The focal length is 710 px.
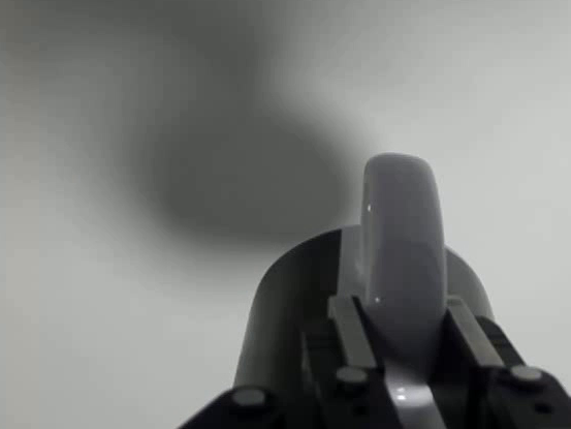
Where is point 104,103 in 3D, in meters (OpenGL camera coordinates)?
(-0.092, 0.056, -0.362)

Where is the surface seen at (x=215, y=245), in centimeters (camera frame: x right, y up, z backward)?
(-3.9, -1.8, -39.3)

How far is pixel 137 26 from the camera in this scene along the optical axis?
337 mm

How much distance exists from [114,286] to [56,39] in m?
0.153

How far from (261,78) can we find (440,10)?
0.085 meters

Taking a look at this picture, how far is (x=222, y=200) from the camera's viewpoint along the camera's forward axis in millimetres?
376

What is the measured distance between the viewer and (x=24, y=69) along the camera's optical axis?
0.363 m

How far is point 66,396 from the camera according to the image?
0.497 m

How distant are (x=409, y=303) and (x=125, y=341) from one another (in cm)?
33.2

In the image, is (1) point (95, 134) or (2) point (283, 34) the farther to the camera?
(1) point (95, 134)

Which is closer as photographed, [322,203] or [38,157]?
[322,203]

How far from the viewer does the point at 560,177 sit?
328 mm

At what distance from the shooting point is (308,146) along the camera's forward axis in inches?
13.73

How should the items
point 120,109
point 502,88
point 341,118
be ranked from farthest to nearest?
1. point 120,109
2. point 341,118
3. point 502,88

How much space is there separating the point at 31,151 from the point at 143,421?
0.213 meters

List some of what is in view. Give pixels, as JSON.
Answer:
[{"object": "mug", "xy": [286, 318]}]

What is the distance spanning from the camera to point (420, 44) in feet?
1.022

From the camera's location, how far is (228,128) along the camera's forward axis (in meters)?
0.354
